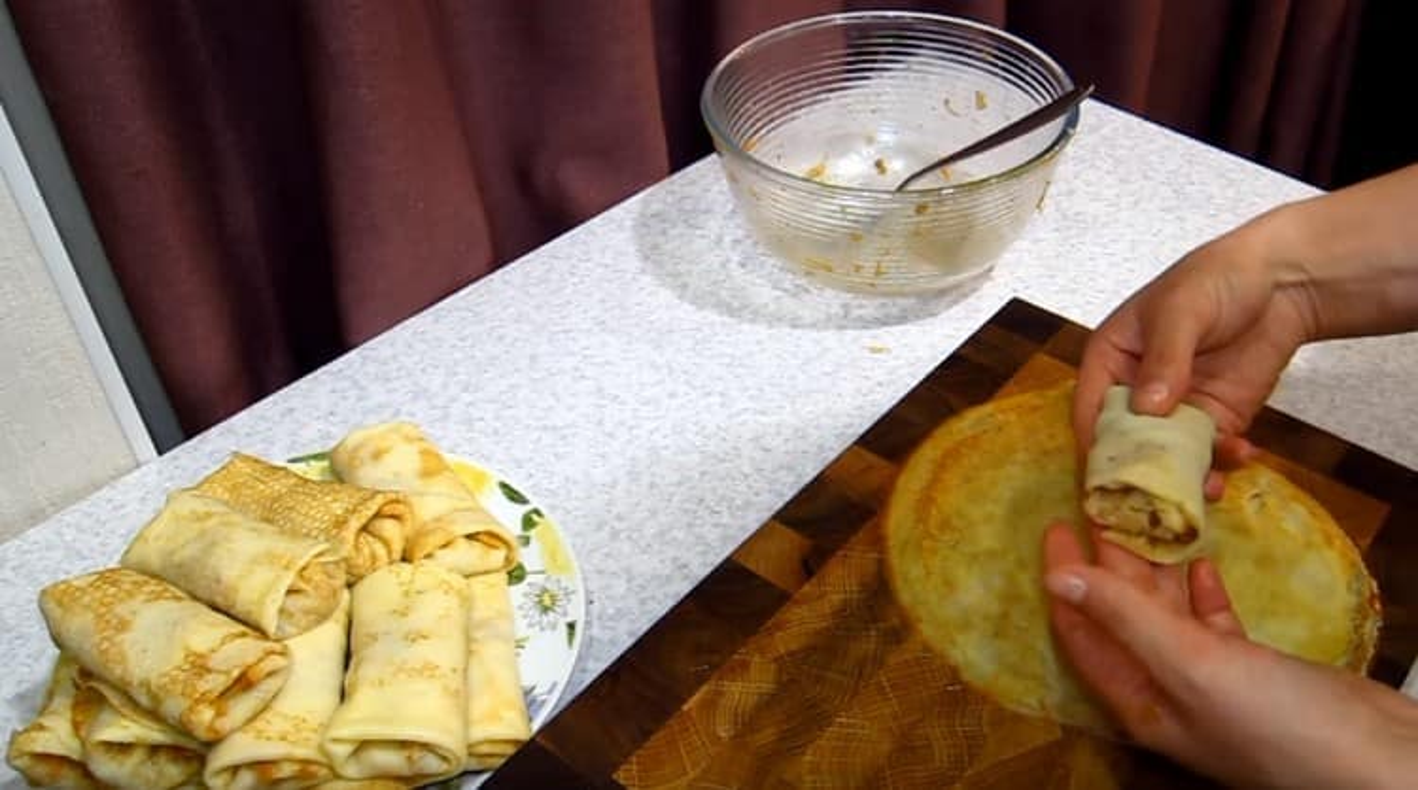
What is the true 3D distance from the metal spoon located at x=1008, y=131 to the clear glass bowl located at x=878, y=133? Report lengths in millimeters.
116 millimeters
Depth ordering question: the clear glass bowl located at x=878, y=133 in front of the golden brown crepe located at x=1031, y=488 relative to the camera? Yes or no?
No
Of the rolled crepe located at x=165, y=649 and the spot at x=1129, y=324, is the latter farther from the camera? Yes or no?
Yes
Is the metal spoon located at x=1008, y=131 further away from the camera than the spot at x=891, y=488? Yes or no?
Yes
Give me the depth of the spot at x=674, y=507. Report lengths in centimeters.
92.3 centimeters
